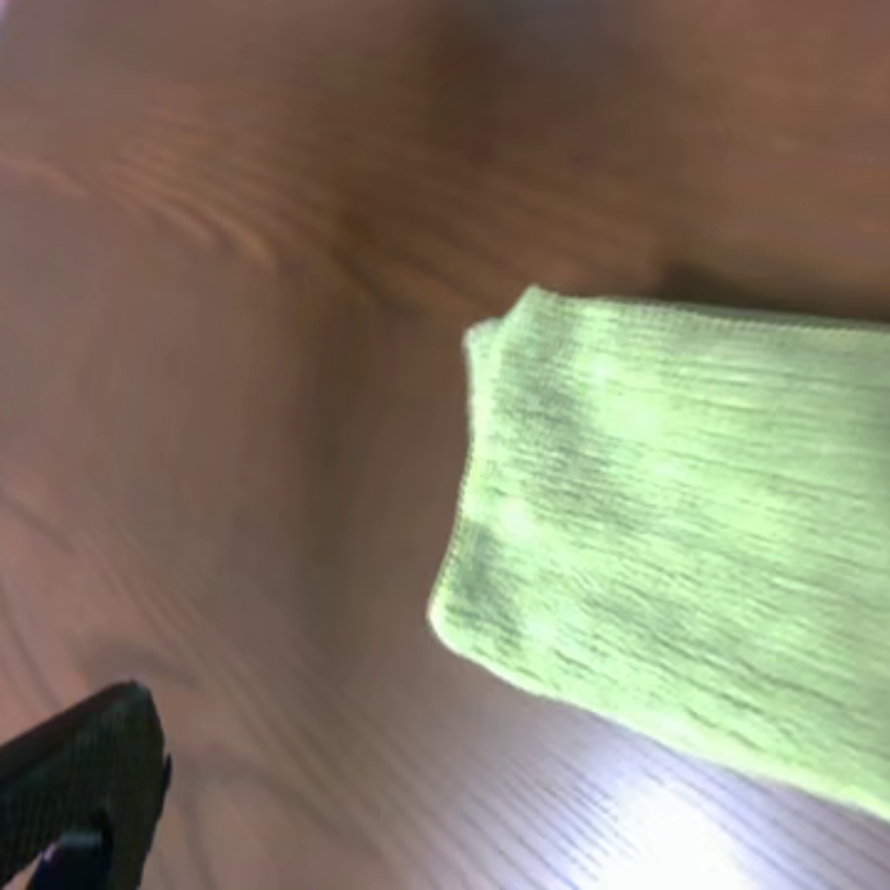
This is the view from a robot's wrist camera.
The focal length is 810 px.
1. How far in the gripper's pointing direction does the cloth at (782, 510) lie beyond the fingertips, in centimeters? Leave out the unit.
8.3
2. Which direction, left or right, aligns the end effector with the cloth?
right
